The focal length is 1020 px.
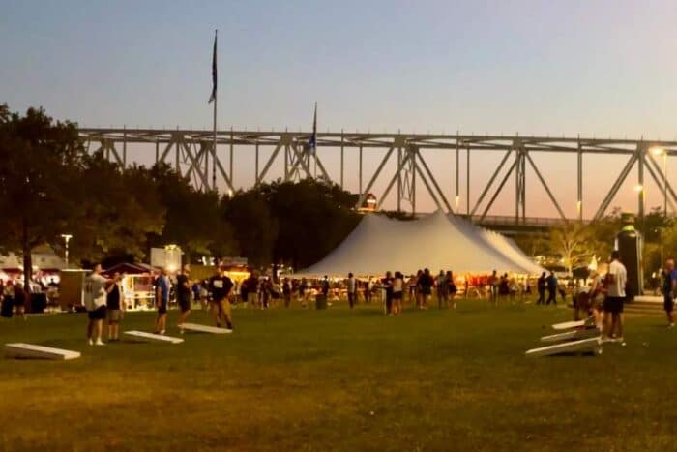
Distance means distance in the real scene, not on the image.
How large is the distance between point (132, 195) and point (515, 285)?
23340mm

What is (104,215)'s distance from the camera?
59.0 meters

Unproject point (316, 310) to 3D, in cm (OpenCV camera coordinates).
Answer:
(-93, 361, 4394)

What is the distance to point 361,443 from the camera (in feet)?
29.6

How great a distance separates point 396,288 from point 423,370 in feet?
71.3

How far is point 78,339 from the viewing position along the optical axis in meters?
24.5

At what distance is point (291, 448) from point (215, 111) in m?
60.6

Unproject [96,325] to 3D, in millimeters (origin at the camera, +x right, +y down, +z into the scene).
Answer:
(-5326, 2190, 22516)

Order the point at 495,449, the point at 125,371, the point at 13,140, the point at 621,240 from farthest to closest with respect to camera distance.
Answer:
the point at 13,140, the point at 621,240, the point at 125,371, the point at 495,449

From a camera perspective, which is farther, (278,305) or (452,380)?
(278,305)

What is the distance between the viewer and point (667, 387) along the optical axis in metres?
12.8

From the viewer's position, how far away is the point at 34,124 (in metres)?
55.7

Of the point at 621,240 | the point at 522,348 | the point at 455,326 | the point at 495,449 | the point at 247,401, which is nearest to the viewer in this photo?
the point at 495,449

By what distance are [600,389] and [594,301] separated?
35.5 ft

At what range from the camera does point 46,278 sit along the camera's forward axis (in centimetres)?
7131

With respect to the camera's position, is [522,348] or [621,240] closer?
[522,348]

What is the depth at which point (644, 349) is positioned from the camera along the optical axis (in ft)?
62.1

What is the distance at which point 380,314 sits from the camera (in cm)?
3834

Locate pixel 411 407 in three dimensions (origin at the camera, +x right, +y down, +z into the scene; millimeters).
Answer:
(800, 1992, 11219)

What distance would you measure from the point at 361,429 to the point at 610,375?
5.71 meters

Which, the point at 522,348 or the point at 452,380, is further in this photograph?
the point at 522,348

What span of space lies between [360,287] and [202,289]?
1182 centimetres

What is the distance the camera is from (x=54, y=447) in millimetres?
9039
